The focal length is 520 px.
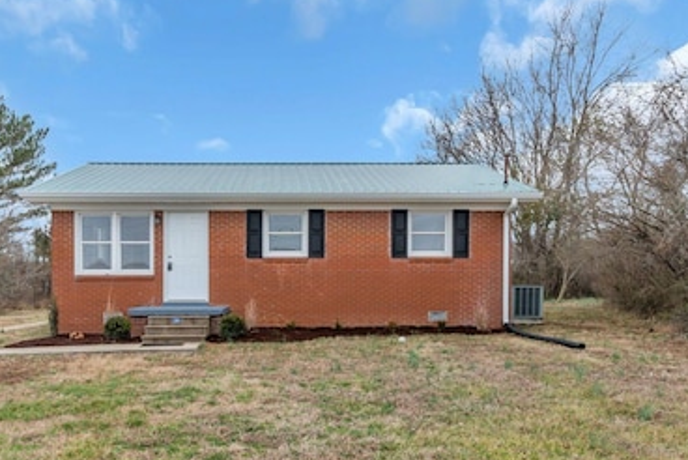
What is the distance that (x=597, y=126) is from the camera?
13.9 meters

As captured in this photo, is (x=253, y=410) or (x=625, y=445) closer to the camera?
(x=625, y=445)

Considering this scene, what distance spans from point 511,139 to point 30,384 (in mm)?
24269

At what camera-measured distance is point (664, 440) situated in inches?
160

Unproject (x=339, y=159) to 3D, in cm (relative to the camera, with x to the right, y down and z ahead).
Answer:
(-19, -186, 1466)

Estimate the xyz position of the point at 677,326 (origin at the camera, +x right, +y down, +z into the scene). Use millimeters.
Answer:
(6637, 2002, 10945)

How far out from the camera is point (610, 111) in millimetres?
14862

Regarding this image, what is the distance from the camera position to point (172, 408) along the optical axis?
15.3ft

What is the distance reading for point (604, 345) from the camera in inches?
366

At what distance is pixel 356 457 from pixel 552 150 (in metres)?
23.5

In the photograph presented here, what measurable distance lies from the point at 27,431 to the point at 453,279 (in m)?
8.59

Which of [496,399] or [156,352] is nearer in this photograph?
[496,399]

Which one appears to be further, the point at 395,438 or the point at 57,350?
the point at 57,350

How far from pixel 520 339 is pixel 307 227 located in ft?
15.2

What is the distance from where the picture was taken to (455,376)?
6.19 m

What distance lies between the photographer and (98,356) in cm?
760

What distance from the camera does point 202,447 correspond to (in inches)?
143

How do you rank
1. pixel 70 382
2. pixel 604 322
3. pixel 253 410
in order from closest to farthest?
pixel 253 410 → pixel 70 382 → pixel 604 322

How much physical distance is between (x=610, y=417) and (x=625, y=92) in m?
13.3

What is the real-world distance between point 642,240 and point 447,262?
20.2 feet

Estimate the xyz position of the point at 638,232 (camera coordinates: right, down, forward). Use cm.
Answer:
(736, 17, 1394)

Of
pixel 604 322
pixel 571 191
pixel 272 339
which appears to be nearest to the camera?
pixel 272 339

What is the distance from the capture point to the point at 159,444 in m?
3.67
